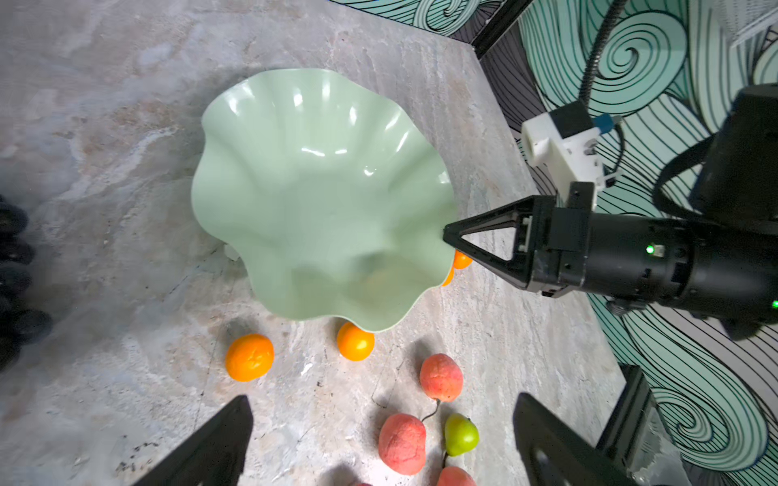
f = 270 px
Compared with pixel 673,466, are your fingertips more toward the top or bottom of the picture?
The fingertips are closer to the top edge than pixel 673,466.

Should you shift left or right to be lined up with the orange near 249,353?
Confirmed: left.

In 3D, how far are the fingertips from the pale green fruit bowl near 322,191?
Around 9.0 inches to the pale green fruit bowl.

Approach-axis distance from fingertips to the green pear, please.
4.1 inches forward.

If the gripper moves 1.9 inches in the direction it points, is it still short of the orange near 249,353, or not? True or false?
True

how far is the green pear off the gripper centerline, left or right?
Approximately 3.1 inches right.

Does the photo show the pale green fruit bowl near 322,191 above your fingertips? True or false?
True.

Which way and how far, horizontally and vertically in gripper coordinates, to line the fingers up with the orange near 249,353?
You'd move 3.6 inches left and 2.3 inches down.

